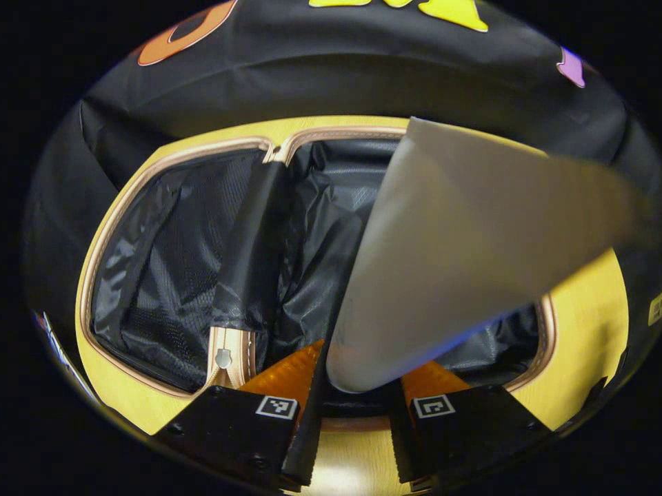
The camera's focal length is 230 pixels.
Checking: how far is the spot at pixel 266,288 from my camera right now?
It's about 14.6 centimetres away.
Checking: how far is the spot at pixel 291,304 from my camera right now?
It's about 16.9 centimetres away.
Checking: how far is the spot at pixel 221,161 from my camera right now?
It's about 22.5 centimetres away.
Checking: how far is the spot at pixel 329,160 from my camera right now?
It's about 24.1 centimetres away.
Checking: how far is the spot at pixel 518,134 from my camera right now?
It's about 33.4 centimetres away.
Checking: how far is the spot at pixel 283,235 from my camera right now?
It's about 18.1 centimetres away.
